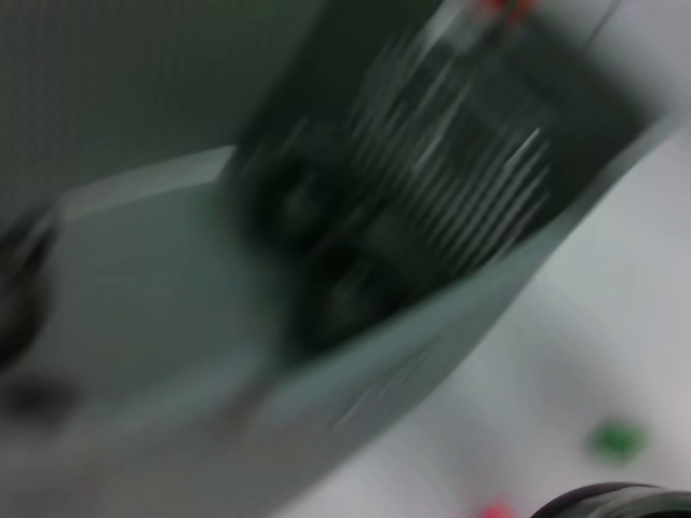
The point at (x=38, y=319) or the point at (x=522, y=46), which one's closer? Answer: point at (x=38, y=319)
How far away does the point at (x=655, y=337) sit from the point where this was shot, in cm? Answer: 49.1
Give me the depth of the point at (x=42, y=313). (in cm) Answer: 37.1
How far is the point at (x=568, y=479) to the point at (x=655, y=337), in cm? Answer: 15.0
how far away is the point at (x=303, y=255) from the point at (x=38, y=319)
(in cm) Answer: 16.6
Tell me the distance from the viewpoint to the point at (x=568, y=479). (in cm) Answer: 40.4
